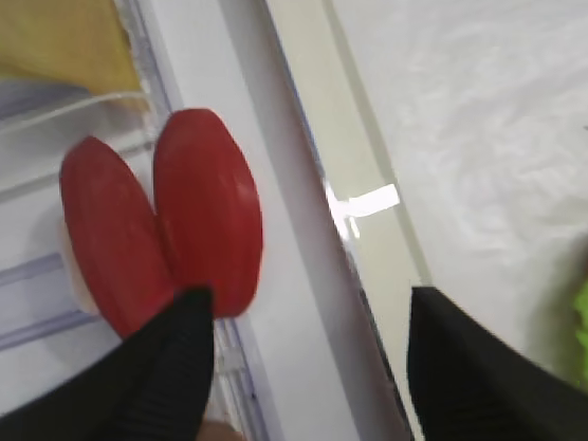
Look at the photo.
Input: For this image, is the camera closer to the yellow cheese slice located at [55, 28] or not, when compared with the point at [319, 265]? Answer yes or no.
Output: Yes.
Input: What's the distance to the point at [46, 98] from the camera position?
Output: 0.260 meters.
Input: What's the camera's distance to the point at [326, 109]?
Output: 0.246 meters.
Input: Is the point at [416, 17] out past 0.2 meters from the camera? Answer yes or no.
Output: Yes.
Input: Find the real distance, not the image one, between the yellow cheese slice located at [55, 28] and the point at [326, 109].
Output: 0.118 meters.
